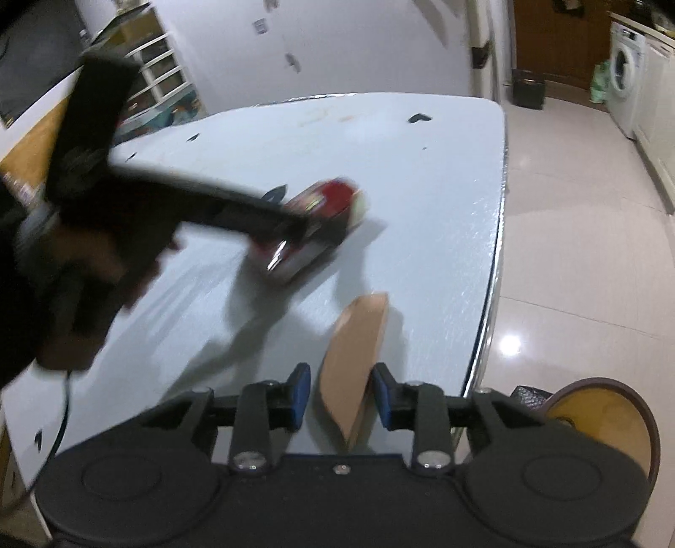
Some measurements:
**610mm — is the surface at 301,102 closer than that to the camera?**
Yes.

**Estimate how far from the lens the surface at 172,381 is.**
~20.6cm.

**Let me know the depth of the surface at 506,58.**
~172.7cm.

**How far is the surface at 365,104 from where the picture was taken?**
~38.2cm.

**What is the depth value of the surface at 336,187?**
~20.6cm.

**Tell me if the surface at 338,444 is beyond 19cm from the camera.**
No.

